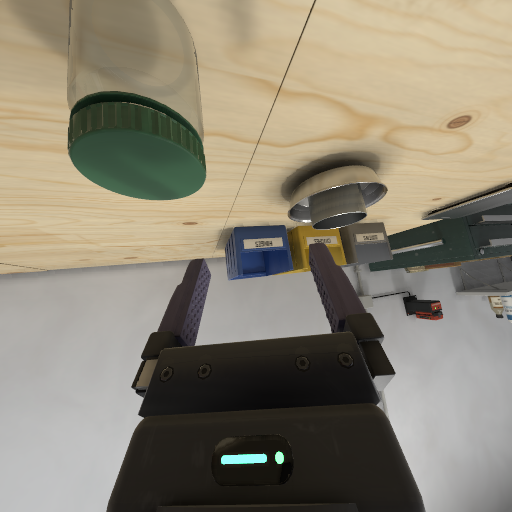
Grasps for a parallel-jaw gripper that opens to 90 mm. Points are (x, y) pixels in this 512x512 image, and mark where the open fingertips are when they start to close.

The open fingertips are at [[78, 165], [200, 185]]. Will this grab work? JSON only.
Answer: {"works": false, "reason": "misses"}

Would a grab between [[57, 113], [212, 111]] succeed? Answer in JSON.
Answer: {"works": true}

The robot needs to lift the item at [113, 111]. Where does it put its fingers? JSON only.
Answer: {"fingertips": [[39, 98], [217, 143]]}

